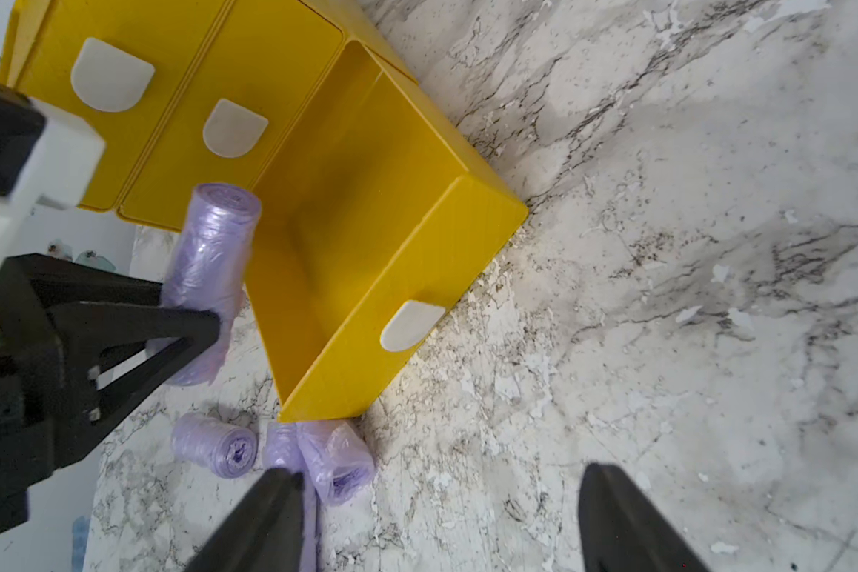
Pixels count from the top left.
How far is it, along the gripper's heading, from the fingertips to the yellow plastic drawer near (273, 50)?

26.3 cm

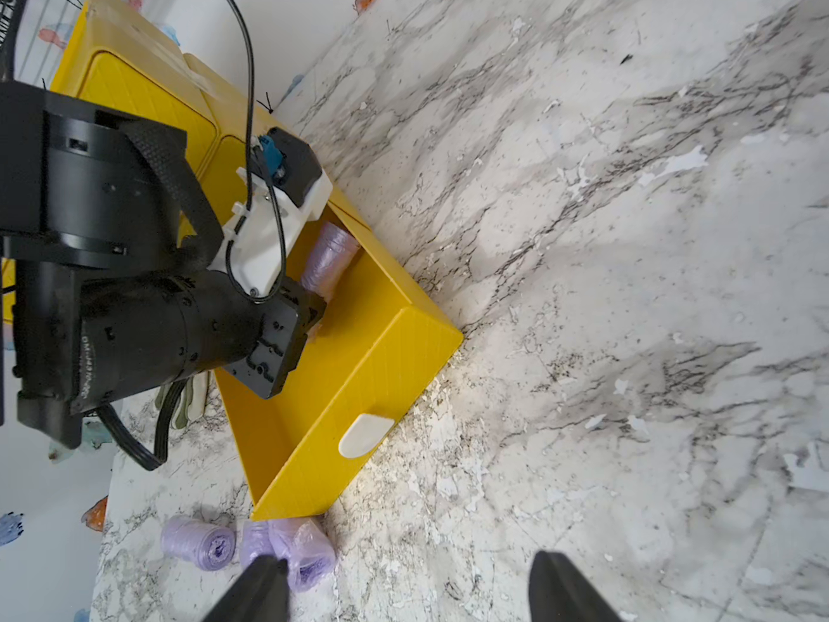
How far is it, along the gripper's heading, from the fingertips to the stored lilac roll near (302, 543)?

14.9 cm

